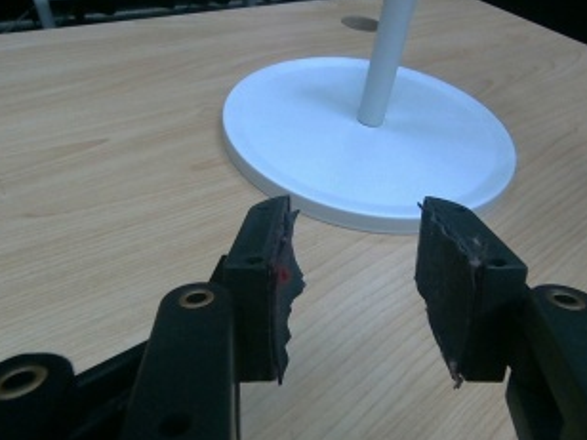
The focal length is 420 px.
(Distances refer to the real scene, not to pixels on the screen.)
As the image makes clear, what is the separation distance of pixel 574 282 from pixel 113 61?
14.80 inches

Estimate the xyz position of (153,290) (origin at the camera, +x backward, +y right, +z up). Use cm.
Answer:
(-19.8, -6.5, -3.3)

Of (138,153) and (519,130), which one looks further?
(519,130)

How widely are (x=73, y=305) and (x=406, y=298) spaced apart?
0.155 m

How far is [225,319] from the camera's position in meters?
0.068

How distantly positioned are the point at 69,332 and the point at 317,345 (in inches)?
4.16

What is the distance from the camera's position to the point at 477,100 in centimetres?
33.4

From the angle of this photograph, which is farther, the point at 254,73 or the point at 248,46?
the point at 248,46

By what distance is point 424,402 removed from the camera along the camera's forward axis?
167mm

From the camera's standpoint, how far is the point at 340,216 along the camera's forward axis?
233mm

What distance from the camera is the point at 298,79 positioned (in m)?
0.337

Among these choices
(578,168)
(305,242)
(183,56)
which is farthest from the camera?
(183,56)

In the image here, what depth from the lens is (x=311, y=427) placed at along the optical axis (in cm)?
15.8

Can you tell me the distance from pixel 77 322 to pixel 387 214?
0.528ft

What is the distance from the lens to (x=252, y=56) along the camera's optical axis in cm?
38.7

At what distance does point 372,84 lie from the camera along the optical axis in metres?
0.277

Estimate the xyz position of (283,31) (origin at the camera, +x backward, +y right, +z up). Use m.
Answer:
(-0.440, -0.010, 0.201)

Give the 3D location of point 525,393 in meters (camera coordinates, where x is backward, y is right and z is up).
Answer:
(-0.069, 0.040, -0.030)

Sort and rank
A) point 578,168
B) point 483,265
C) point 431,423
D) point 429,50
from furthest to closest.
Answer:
point 429,50 → point 578,168 → point 431,423 → point 483,265

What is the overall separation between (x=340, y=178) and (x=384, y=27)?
9.8 centimetres

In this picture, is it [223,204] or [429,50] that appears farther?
[429,50]

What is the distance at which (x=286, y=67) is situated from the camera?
0.348 metres

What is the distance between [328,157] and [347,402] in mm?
150
